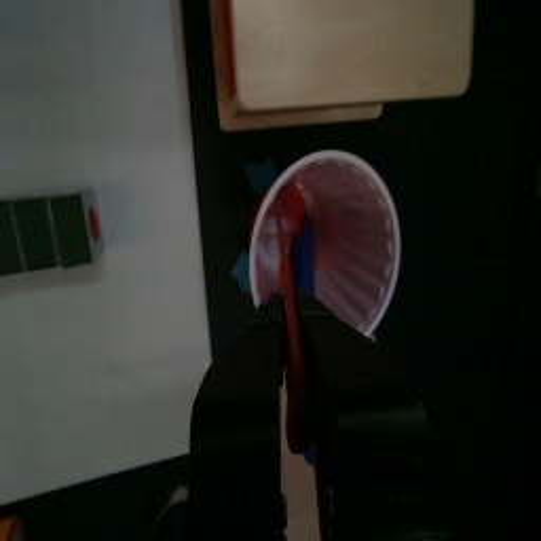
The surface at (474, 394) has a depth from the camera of 16.8 inches.
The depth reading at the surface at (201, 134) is 11.2 inches.
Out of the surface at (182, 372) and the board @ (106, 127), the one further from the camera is the surface at (182, 372).
